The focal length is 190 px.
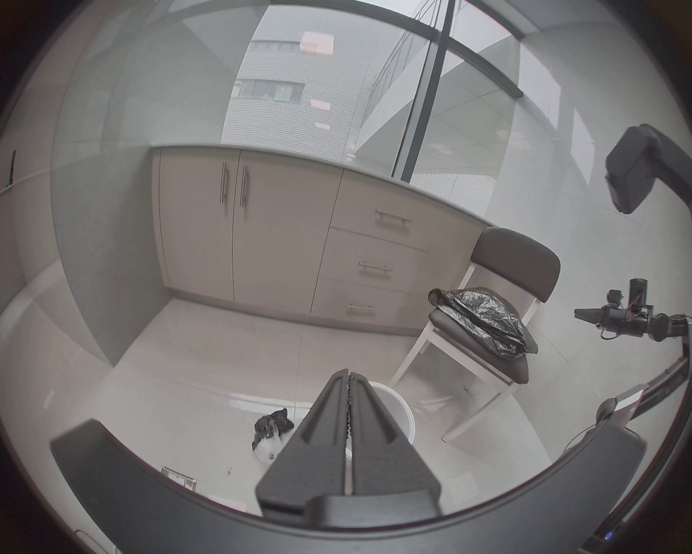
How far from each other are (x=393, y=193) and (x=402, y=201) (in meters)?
0.048

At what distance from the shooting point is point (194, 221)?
1.999 feet

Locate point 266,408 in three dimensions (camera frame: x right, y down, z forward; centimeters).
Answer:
(-28.2, 46.7, 54.9)

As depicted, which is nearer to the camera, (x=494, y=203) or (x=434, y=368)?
(x=434, y=368)

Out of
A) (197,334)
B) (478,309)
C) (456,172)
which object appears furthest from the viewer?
(456,172)

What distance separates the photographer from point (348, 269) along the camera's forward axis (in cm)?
79.3

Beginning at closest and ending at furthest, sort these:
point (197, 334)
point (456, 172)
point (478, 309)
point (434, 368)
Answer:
point (478, 309)
point (197, 334)
point (434, 368)
point (456, 172)

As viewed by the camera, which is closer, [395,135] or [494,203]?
[395,135]

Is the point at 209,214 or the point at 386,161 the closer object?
the point at 209,214

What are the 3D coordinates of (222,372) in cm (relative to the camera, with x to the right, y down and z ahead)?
(-48.8, 37.4, 60.5)

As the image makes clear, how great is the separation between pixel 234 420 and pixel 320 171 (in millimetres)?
902

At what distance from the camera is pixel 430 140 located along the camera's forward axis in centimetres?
92.9

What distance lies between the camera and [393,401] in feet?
1.565

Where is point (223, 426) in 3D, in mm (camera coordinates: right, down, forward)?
(-402, 489, 438)

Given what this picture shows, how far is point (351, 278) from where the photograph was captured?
816 millimetres

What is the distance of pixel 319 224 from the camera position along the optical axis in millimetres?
682

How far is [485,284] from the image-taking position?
0.914 metres

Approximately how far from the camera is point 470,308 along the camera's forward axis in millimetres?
575

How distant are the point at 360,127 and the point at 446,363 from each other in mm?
1494

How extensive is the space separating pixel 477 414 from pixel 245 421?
2.592 feet

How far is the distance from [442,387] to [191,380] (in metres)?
1.129

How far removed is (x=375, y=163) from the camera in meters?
1.052

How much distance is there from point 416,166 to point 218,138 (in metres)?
1.240
